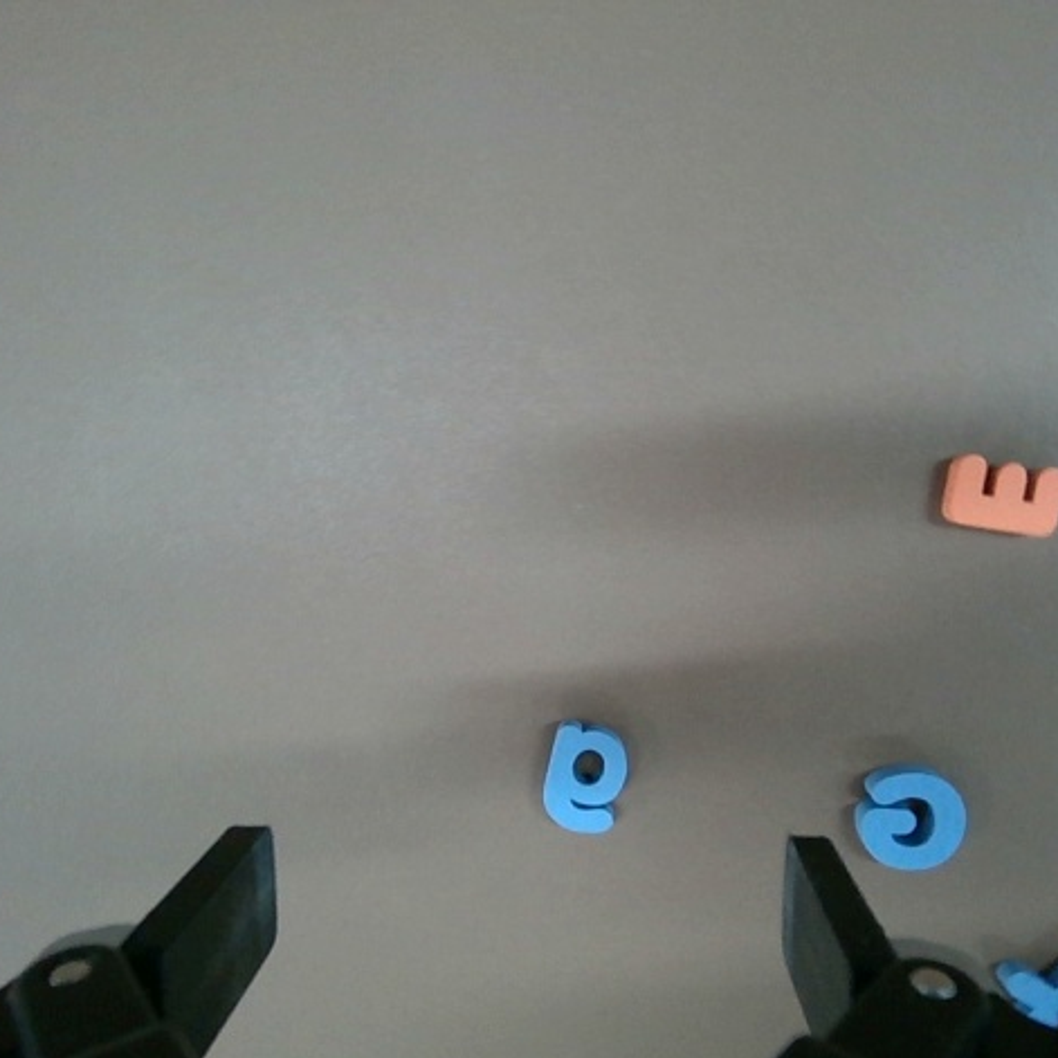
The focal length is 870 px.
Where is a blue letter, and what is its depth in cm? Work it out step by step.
Position in the image: (580, 798)
Endpoints: (572, 830), (598, 728)
Size in pixels = √((598 - 572)² + (830 - 728)²) = 105 px
Real size ≈ 3.3 cm
Distance from the camera = focal length × real size / size in pixels = 870 × 3.3 / 105 = 27.3 cm
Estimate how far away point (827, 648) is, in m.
0.27
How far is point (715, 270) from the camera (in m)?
0.26
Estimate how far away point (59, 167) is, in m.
0.26
